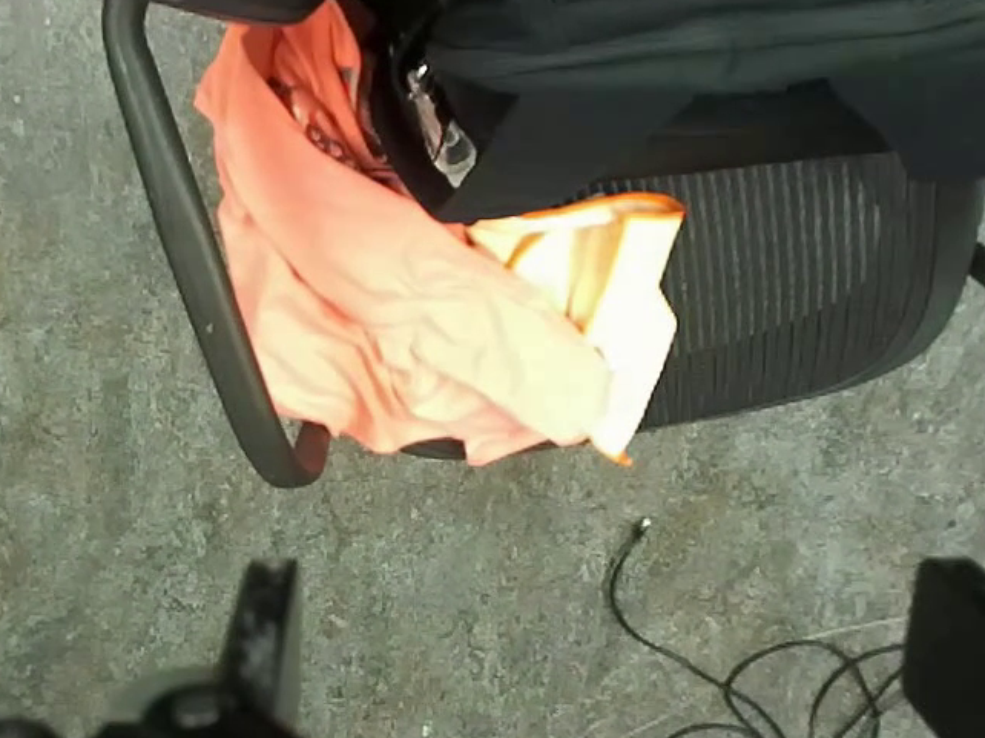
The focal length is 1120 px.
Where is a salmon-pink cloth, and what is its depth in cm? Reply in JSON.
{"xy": [416, 347], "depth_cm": 86.7}
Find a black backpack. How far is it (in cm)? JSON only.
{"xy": [642, 40], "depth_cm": 43.6}
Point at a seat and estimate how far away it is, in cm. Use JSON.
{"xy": [826, 255], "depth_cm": 89.2}
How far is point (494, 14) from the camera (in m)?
0.444
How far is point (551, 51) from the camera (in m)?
0.442
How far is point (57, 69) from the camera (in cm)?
132.2
